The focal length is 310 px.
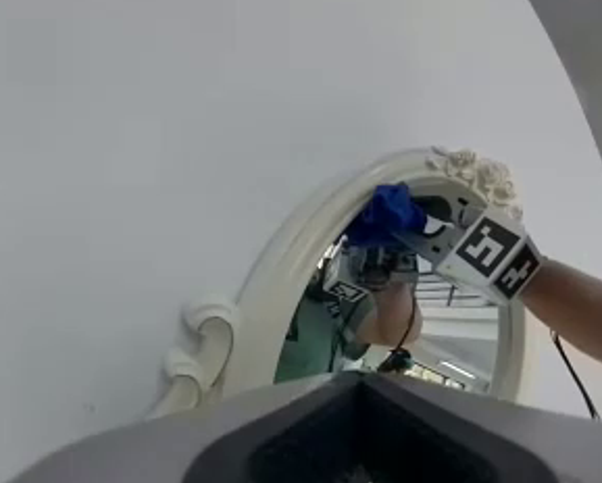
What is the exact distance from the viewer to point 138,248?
1.021 ft

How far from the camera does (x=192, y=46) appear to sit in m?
0.350

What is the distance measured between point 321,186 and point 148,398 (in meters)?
0.310

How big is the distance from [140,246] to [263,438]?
0.287 meters

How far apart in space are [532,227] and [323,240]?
586 millimetres

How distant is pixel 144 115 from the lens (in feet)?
1.061

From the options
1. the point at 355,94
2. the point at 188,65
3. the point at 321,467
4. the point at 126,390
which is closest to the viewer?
the point at 321,467

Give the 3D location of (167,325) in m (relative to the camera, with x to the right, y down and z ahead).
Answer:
(-0.136, 0.086, 0.314)

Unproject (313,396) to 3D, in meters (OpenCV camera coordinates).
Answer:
(0.003, 0.048, 0.094)

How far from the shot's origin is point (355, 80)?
44.3cm

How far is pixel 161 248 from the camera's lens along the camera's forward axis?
12.60 inches

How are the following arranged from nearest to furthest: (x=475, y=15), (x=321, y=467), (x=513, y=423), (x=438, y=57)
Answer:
(x=513, y=423) < (x=321, y=467) < (x=438, y=57) < (x=475, y=15)

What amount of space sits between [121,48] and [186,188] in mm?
189

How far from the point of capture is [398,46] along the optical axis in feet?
1.638

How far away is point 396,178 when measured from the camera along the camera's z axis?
1.337 ft

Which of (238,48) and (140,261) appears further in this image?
(238,48)

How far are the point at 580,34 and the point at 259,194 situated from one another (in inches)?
204.03

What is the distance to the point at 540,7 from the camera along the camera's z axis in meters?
2.832

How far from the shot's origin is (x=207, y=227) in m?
0.340

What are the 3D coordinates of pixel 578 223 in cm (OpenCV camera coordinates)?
(88.6, -4.5, 77.9)

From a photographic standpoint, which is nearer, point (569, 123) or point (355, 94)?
point (355, 94)

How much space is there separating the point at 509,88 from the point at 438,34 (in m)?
0.292
